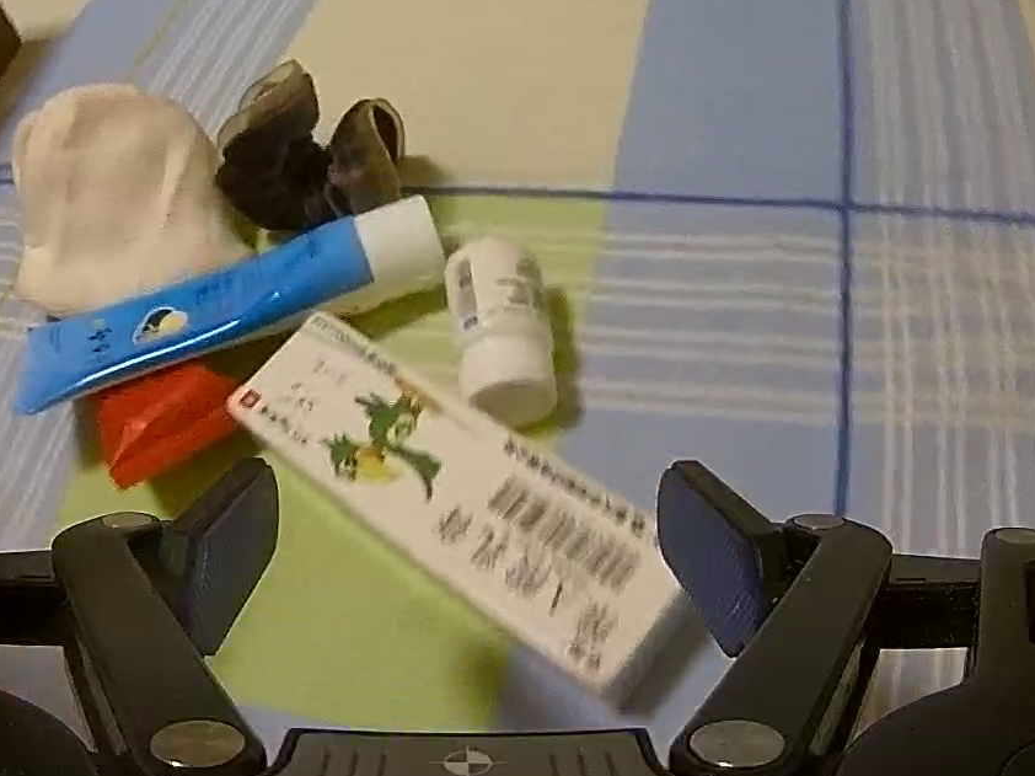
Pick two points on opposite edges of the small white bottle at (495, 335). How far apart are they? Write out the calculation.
Real size ≈ 2.5 cm
Opposite edges: (457, 341), (552, 327)
Size in pixels = √((552 − 457)² + (341 − 327)²) = 96 px
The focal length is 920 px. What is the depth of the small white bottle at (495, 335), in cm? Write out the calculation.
Distance = focal length × real size ÷ size in pixels = 920 × 2.5 ÷ 96 = 24.0 cm
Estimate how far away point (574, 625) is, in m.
0.185
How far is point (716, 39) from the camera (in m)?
0.325
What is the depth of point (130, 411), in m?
0.252
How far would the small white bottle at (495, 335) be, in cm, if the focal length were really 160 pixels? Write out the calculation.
Distance = focal length × real size ÷ size in pixels = 160 × 2.5 ÷ 96 = 4.2 cm
